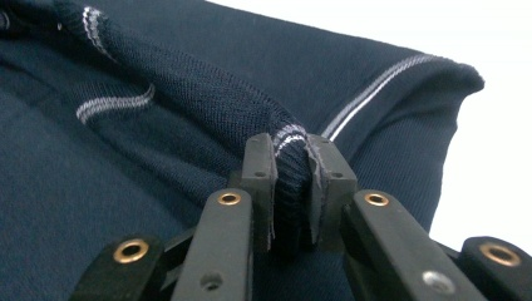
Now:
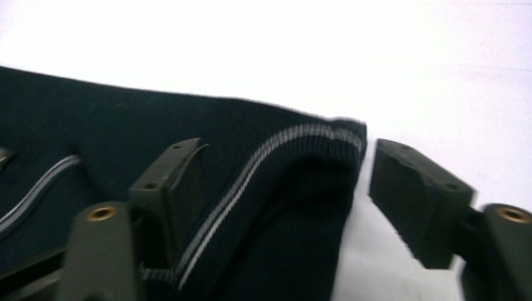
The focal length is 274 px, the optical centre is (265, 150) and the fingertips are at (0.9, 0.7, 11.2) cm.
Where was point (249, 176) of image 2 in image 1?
[382, 84]
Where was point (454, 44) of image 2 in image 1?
out of view
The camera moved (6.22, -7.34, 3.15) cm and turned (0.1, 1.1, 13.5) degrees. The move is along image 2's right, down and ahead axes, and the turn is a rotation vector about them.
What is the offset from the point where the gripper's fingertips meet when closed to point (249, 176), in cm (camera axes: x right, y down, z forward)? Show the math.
Match in image 1: (382, 84)
Lens distortion: small
Without the rotation = (382, 84) rotated by (-0.1, -1.1, -13.5) degrees = (357, 60)
Parallax in y = 60 − 176 = -116 px
Pixels from centre = 60 − 150 = -90 px
Depth = (focal length × move down − pixels from centre × move ahead) ÷ parallax = (274 × (-7.34) − (-90) × 3.15) ÷ (-116) = (-2011.16 − (-283.5)) ÷ (-116) = -1727.66 ÷ (-116) = 14.9 cm
Right of the camera = (x − centre x) × depth ÷ focal length = (249 − 265) × 14.9 ÷ 274 = -0.9 cm
Down from the camera = (y − centre y) × depth ÷ focal length = (176 − 150) × 14.9 ÷ 274 = 1.4 cm
Offset = (right, down, depth) − fingertips = (-0.9, 1.4, 14.9) − (0.9, 0.7, 11.2) = (-1.8, 0.7, 3.7) cm
Between the fingers? no
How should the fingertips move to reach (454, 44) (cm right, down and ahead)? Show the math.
Match in image 1: out of view, so can't triangulate
Estimated depth ≈ 21.6 cm
Right of the camera ≈ 15.1 cm
Down from the camera ≈ -8.4 cm
Offset = (right, down, depth) − fingertips = (15.1, -8.4, 21.6) − (0.9, 0.7, 11.2) = (14.2, -9.1, 10.4) cm
Between the fingers? no
